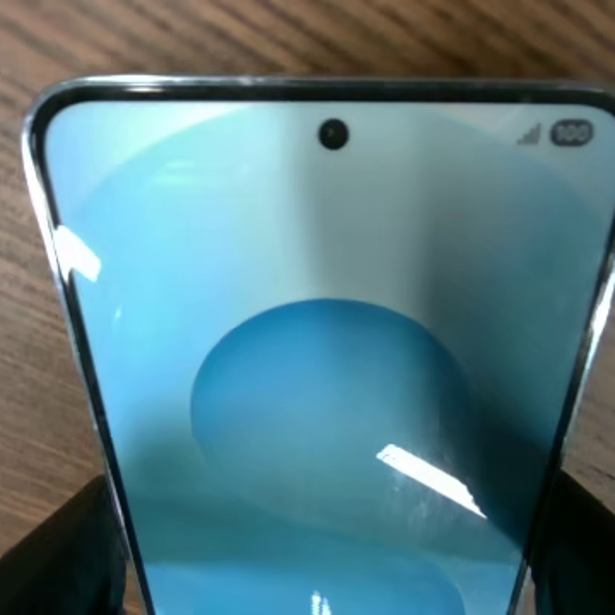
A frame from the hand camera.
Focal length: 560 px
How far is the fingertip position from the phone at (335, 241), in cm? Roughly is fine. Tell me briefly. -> The gap from the gripper tips to the phone at (335, 241) is around 5 centimetres.
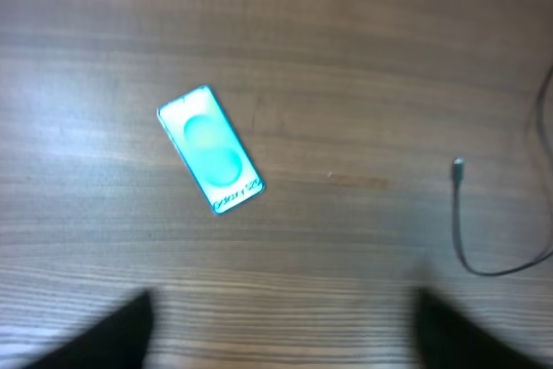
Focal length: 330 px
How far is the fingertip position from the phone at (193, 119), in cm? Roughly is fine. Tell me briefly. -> The gap from the gripper tips to the phone at (193, 119) is around 34 centimetres.
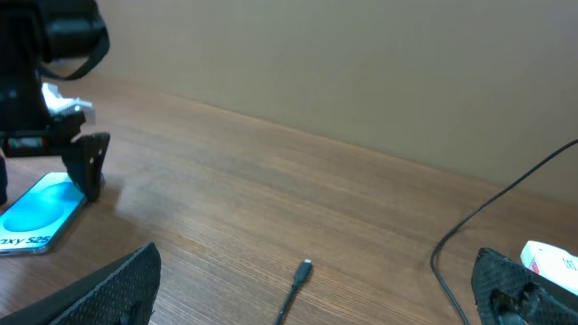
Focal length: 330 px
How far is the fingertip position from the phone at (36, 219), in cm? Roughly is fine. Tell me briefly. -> The gap from the gripper tips to the phone at (36, 219) is around 39 centimetres.
